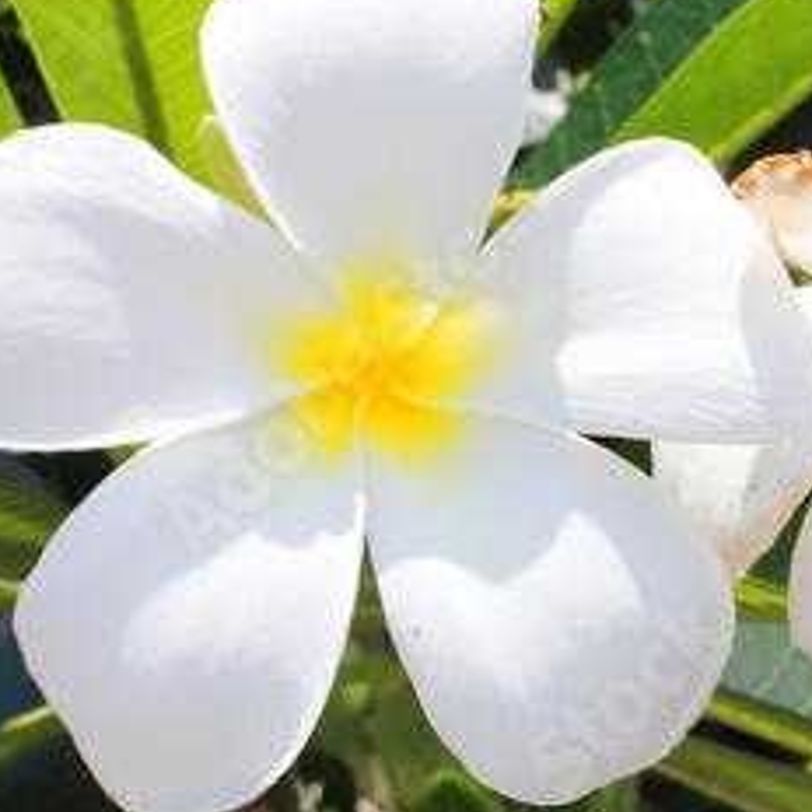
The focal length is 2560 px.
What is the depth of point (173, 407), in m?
0.210
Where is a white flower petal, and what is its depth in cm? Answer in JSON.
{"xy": [96, 299], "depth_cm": 20.6}
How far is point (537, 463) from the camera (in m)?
0.214
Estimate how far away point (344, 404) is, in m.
0.224
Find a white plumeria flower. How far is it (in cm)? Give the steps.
Position in the image: (365, 393)
Opposite edges: (50, 127), (708, 694)
Apparent span = sqrt((708 - 50)^2 + (694 - 127)^2) = 869 px
Actual span: about 7.1 cm
Depth = focal length * actual span / apparent span = 2560 * 7.1 / 869 = 20.9 cm
